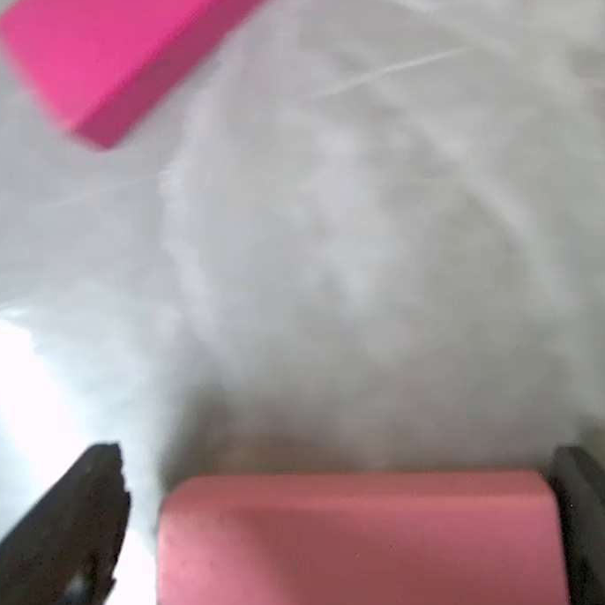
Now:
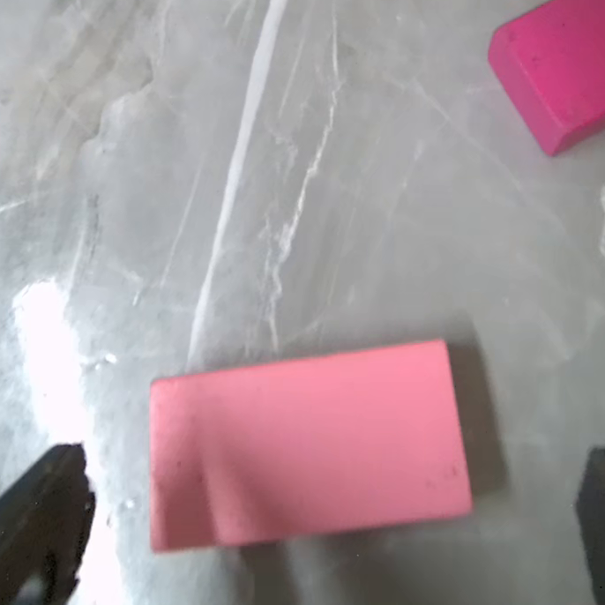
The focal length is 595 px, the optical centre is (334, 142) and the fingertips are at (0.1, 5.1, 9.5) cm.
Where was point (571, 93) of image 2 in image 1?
[73, 81]
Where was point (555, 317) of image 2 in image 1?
[127, 339]
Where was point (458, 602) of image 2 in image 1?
out of view
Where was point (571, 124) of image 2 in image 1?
[76, 119]
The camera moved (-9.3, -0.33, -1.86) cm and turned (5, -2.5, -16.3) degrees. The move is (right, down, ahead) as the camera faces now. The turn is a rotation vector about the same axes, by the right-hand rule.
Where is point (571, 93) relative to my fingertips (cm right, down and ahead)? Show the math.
Match in image 1: (73, 81)
Lens distortion: small
Without the rotation = (73, 81) rotated by (-5, 2.5, 16.3) degrees = (125, 68)
Parallax in x = 125 − 571 = -446 px
Pixels from centre = 125 − 334 = -209 px
Depth = (focal length × move right − pixels from centre × move ahead) / parallax = (595 × (-9.3) − (-209) × (-1.86)) / (-446) = (-5533.5 − 388.74) / (-446) = -5922.24 / (-446) = 13.3 cm
Right of the camera = (x − centre x) × depth / focal length = (571 − 334) × 13.3 / 595 = 5.3 cm
Down from the camera = (y − centre y) × depth / focal length = (93 − 142) × 13.3 / 595 = -1.1 cm
Offset = (right, down, depth) − fingertips = (5.3, -1.1, 13.3) − (0.1, 5.1, 9.5) = (5.2, -6.2, 3.8) cm
Between the fingers? no
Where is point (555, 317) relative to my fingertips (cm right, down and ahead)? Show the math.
Match in image 1: (127, 339)
Lens distortion: small
Without the rotation = (127, 339) rotated by (-5, 2.5, 16.3) degrees = (95, 330)
Parallax in x = 95 − 555 = -460 px
Pixels from centre = 95 − 334 = -239 px
Depth = (focal length × move right − pixels from centre × move ahead) / parallax = (595 × (-9.3) − (-239) × (-1.86)) / (-460) = (-5533.5 − 444.54) / (-460) = -5978.04 / (-460) = 13.0 cm
Right of the camera ≈ 4.8 cm
Down from the camera ≈ 3.6 cm
Offset = (right, down, depth) − fingertips = (4.8, 3.6, 13.0) − (0.1, 5.1, 9.5) = (4.7, -1.5, 3.5) cm
Between the fingers? no
